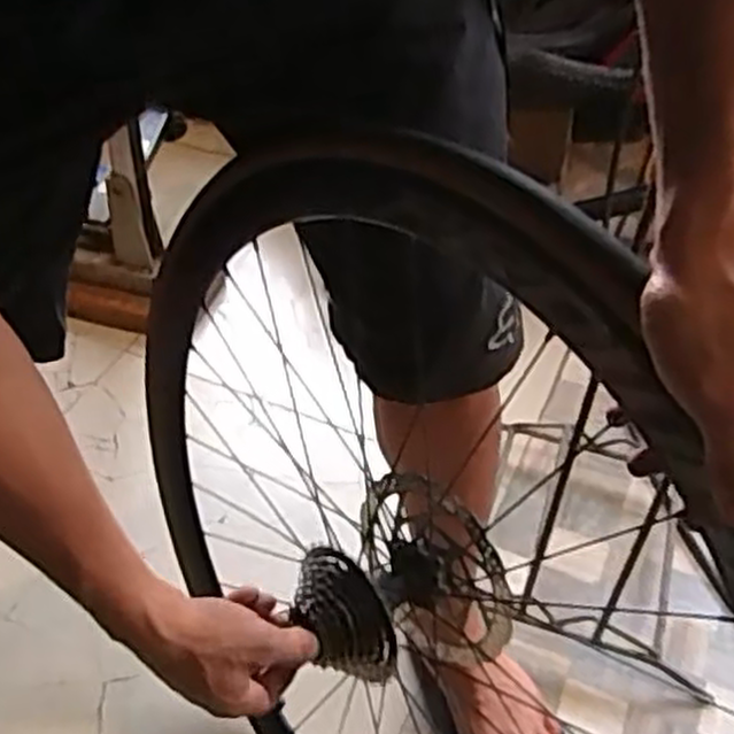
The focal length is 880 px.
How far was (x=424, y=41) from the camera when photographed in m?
0.55

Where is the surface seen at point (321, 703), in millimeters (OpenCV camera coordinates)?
(-49, 326, 838)

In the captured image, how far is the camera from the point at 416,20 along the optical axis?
545mm

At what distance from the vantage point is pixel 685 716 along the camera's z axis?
0.96m

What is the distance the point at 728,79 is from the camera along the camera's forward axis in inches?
14.88

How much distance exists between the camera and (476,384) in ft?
2.33

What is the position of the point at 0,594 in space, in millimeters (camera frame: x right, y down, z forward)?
(-444, 276, 1000)

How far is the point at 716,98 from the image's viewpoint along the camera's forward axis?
381mm

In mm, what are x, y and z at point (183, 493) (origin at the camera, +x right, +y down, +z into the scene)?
(-189, 129, 865)

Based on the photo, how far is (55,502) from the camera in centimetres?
43.6

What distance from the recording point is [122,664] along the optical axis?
940 millimetres

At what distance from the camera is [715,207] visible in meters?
0.39
